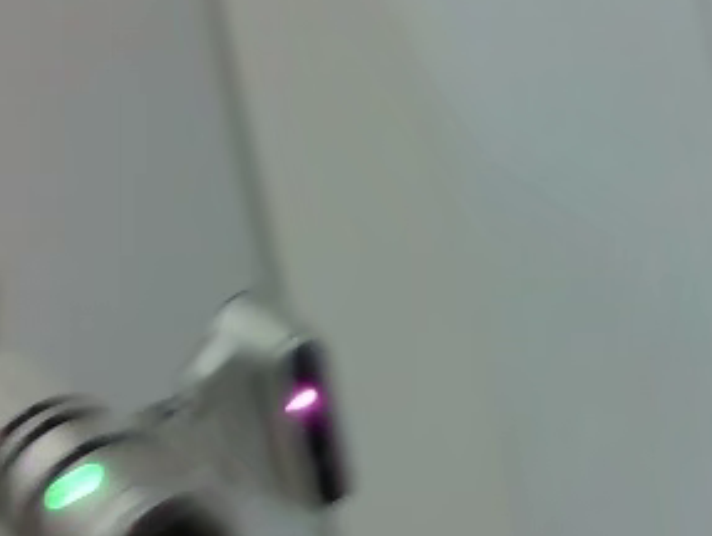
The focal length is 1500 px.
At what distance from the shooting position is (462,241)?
3.498ft

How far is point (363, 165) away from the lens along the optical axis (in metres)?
1.20

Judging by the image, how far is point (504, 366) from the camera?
103.7 cm

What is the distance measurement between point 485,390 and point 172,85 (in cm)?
57.6

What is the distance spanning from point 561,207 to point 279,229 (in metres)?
0.49

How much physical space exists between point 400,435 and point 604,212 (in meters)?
0.38

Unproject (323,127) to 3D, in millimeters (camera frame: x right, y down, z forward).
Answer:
(-26, -115, 1262)

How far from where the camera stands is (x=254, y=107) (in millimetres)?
1400

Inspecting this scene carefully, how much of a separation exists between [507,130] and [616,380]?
18.7 centimetres

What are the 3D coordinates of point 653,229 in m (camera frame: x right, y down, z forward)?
(0.170, -0.023, 0.849)

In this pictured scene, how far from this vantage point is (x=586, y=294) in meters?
0.93

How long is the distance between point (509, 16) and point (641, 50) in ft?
0.47

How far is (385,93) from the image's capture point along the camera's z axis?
1.14 m

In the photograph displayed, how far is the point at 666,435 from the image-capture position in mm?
869

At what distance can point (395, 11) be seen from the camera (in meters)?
1.11

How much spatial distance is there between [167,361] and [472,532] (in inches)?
18.31

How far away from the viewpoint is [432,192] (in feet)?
3.61

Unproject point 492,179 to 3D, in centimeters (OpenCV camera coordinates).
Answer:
(9.2, -6.0, 101.5)
